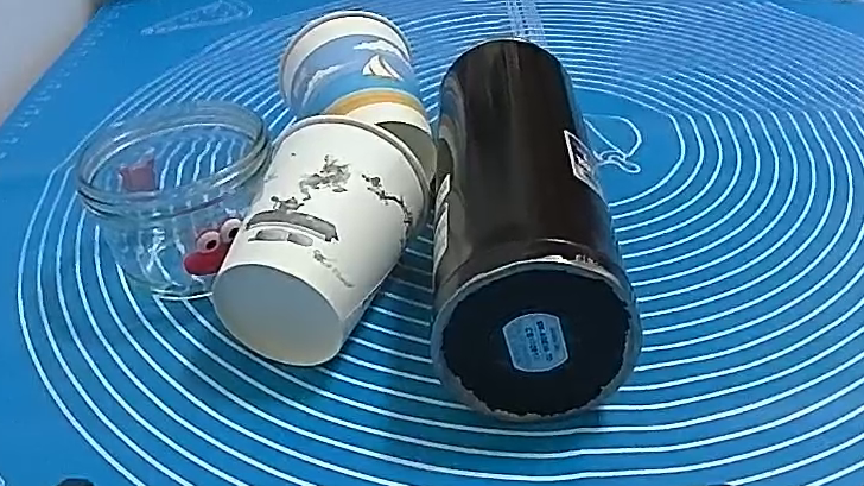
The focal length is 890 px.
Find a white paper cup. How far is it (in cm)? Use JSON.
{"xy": [331, 219], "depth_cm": 31.7}
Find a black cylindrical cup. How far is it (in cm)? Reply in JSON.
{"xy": [535, 321], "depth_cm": 27.8}
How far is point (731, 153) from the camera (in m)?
0.437
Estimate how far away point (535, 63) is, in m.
0.384
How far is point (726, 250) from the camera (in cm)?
37.1
